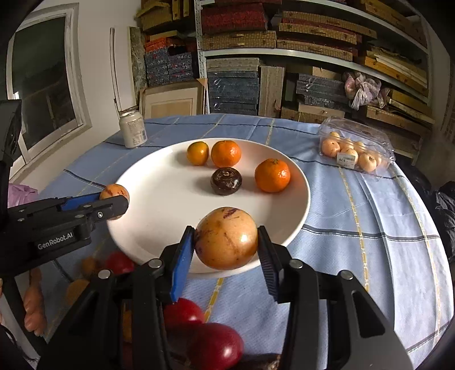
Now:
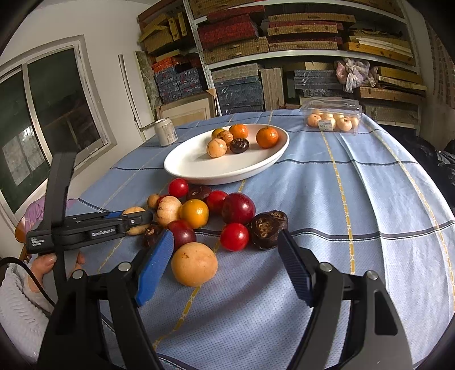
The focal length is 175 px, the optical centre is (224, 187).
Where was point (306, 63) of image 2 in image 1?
[313, 68]
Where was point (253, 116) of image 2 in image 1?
[249, 123]
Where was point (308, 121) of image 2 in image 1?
[323, 149]
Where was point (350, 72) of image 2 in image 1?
[361, 88]
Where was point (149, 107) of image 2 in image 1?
[132, 89]
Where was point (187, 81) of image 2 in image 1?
[179, 66]
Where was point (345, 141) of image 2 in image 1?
[370, 191]
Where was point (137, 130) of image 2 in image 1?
[115, 112]
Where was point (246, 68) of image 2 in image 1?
[246, 61]
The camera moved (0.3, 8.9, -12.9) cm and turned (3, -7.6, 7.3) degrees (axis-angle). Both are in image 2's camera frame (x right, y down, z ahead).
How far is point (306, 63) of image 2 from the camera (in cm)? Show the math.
Match in image 1: (313, 68)
Lens distortion: too large to triangulate
Depth by eye ≈ 95.3 cm
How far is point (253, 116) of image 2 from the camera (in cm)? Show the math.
Match in image 1: (249, 123)
Lens distortion: too large to triangulate
Depth by eye ≈ 60.1 cm
